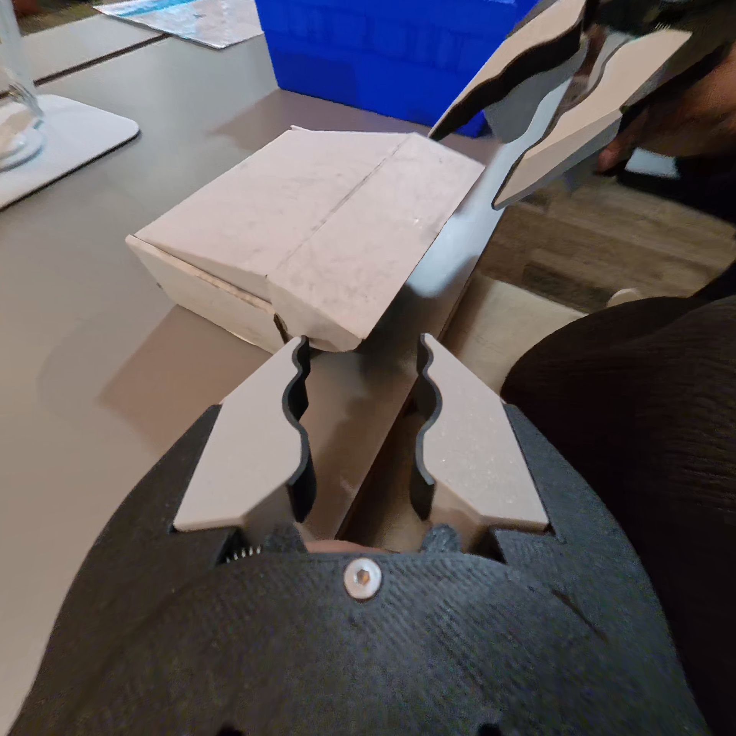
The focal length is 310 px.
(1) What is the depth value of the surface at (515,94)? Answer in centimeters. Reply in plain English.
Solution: The distance from the camera to the surface at (515,94) comes out to 20.4 centimeters.
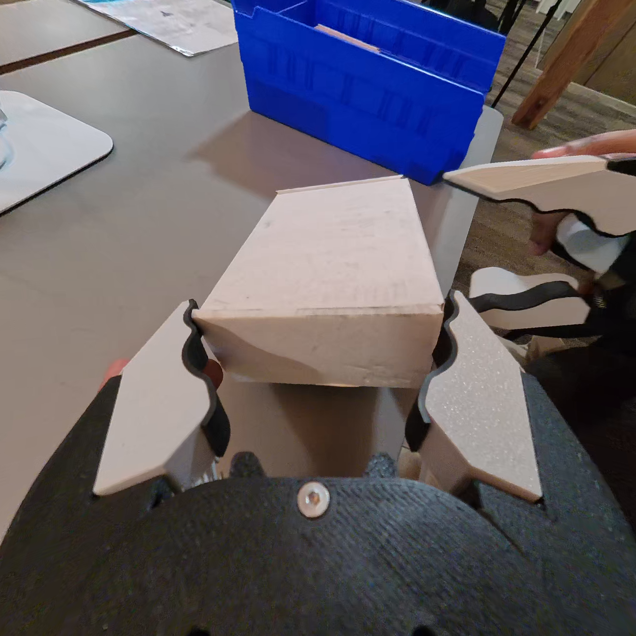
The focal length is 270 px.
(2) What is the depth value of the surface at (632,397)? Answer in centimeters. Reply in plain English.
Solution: The distance from the camera to the surface at (632,397) comes out to 19.3 centimeters.
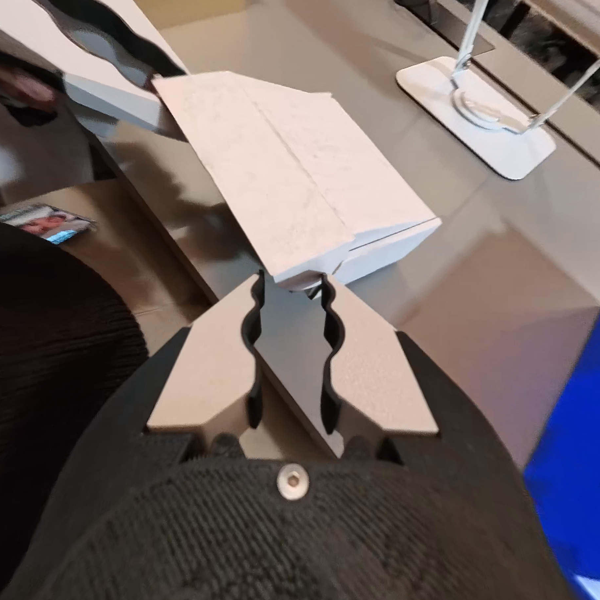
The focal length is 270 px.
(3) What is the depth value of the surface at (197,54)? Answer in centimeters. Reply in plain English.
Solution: The distance from the camera to the surface at (197,54) comes out to 29.6 centimeters.
